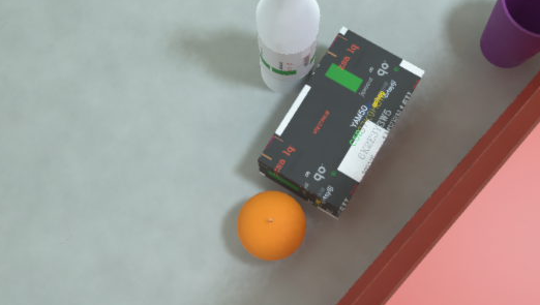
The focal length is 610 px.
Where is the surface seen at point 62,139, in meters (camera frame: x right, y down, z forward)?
(-0.232, -0.015, 0.683)

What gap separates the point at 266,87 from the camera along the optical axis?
69.3 cm

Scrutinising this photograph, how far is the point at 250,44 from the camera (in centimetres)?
70.6

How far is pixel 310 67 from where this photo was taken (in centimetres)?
64.8

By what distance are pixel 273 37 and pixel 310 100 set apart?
93 mm

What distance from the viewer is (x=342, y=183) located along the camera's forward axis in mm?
599

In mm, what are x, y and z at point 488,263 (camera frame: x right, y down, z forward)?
(119, 60, 329)

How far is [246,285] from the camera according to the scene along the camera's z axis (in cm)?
63.9

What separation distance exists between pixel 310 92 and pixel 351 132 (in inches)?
2.33

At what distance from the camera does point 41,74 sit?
70.2cm

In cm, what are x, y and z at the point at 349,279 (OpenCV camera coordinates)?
(8.3, 13.3, 63.8)

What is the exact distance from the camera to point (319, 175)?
1.975 ft

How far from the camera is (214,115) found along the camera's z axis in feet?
2.249

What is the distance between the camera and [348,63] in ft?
2.067
